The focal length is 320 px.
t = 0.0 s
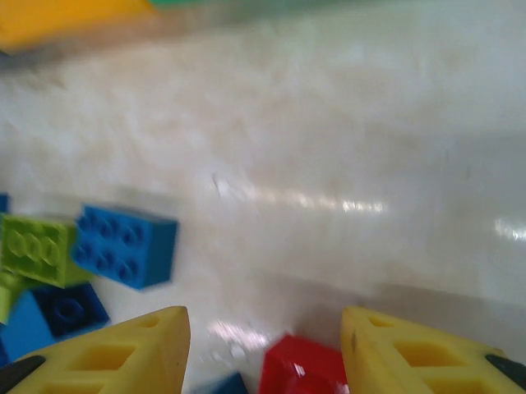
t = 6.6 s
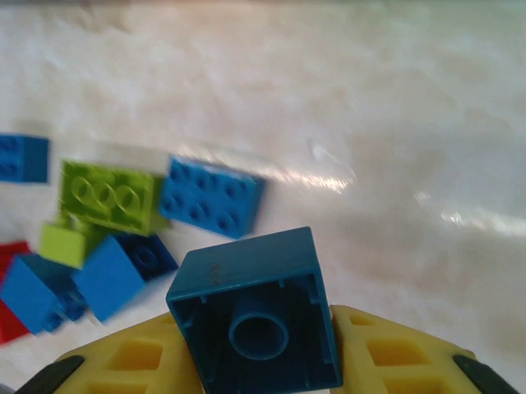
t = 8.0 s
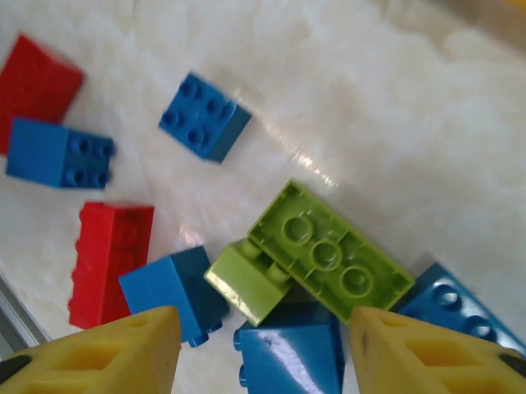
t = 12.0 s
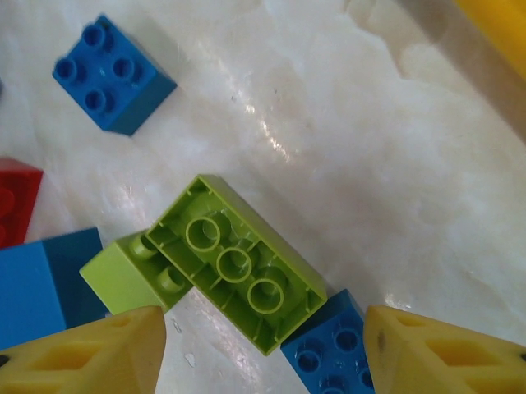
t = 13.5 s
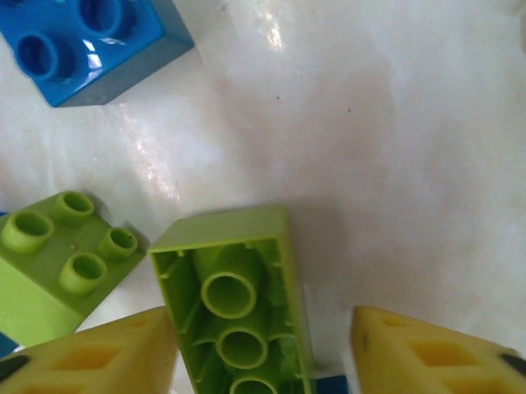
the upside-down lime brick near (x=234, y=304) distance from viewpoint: 8.2 cm
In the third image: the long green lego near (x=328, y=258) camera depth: 13.6 cm
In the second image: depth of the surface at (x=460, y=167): 14.0 cm
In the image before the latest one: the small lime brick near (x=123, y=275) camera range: 11.3 cm
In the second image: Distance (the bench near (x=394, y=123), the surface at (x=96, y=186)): 16.0 cm
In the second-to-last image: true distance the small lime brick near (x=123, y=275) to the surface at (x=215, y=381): 7.0 cm
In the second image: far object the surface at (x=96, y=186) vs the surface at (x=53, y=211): the surface at (x=53, y=211)
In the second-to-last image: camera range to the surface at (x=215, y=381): 14.5 cm
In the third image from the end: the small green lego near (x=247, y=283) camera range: 13.4 cm
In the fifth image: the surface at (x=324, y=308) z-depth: 10.1 cm
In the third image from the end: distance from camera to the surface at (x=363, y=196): 15.1 cm
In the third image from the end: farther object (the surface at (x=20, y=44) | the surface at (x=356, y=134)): the surface at (x=20, y=44)
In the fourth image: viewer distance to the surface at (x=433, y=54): 12.3 cm
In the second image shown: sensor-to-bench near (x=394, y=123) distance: 14.8 cm
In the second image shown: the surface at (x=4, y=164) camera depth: 20.4 cm
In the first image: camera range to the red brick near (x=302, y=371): 10.5 cm
